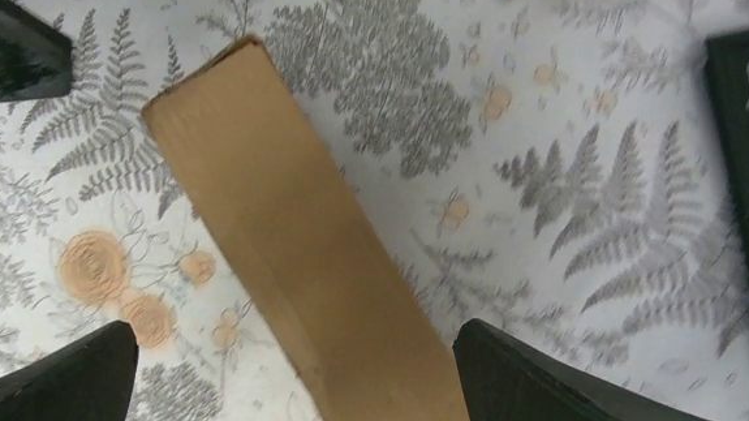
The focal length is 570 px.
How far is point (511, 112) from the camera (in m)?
0.28
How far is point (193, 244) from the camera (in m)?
0.30
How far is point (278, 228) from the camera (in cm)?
19.7
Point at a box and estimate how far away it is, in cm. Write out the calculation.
Pixel: (245, 151)
Edge pixels: (268, 323), (386, 253)
Size in the image = √((386 - 268)² + (323 - 253)²) = 137 px
Actual size ≈ 4.7 cm
Depth = focal length · actual size / size in the image = 570 · 4.7 / 137 = 19.6 cm
